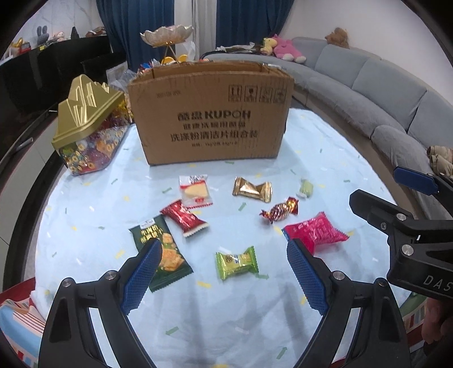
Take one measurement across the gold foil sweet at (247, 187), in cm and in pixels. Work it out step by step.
Physical span: about 5.6 cm
Endpoints: (234, 185), (272, 193)
Span in pixels = sqrt((272 - 234)^2 + (193 - 185)^2) = 39 px
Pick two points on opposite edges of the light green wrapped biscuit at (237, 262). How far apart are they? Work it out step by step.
Physical span: about 4.3 cm
Endpoints: (216, 267), (256, 259)
Span in pixels = sqrt((256 - 216)^2 + (267 - 259)^2) = 41 px
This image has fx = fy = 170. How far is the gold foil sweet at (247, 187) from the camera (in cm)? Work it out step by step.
Depth = focal length * physical span / span in pixels = 170 * 5.6 / 39 = 24.4 cm
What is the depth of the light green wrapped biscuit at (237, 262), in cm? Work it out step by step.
Depth = focal length * physical span / span in pixels = 170 * 4.3 / 41 = 17.8 cm
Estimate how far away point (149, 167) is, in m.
0.29
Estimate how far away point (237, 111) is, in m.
0.23
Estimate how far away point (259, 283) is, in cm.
16.9
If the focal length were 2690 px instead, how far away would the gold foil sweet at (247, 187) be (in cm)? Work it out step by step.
Depth = focal length * physical span / span in pixels = 2690 * 5.6 / 39 = 386.3 cm
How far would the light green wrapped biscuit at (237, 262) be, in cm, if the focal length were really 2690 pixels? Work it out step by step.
Depth = focal length * physical span / span in pixels = 2690 * 4.3 / 41 = 282.1 cm
